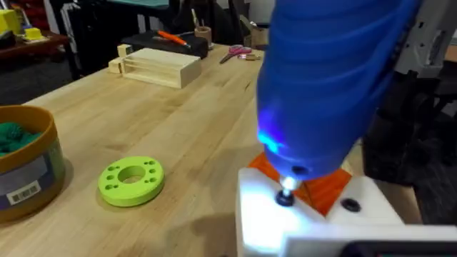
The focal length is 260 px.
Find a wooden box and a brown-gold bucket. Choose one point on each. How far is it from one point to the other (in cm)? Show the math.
Wooden box: at (168, 68), depth ≈ 66.5 cm
Brown-gold bucket: at (32, 166), depth ≈ 30.3 cm
Gap in the image plane ≈ 21.6 cm
Depth gap = 66.5 − 30.3 = 36.2 cm
Straight-line distance = √(gap in the image plane² + depth gap²) = √(21.6² + 36.2²) = 42.2 cm
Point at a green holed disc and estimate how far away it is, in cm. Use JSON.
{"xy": [131, 180], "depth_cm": 38.4}
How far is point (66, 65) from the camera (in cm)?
302.4
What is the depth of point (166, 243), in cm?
30.6
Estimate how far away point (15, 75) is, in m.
2.727
